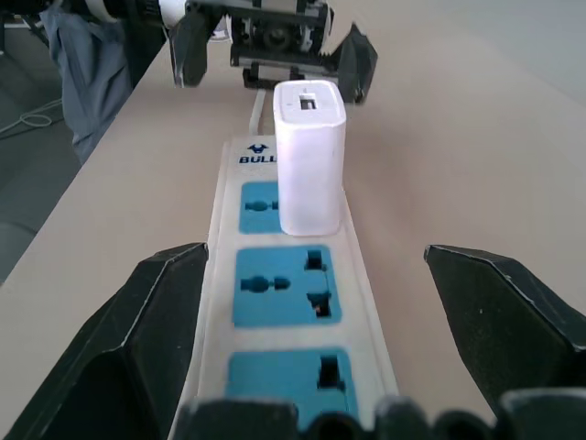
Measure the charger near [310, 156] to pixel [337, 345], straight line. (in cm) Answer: approximately 6.3 cm
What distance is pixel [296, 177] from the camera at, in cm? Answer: approximately 13.1 cm
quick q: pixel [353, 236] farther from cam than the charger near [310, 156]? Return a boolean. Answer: true
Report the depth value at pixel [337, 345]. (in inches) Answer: approximately 4.5 in
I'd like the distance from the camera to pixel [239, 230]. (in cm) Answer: approximately 15.0 cm
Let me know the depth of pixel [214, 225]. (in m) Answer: approximately 0.153 m
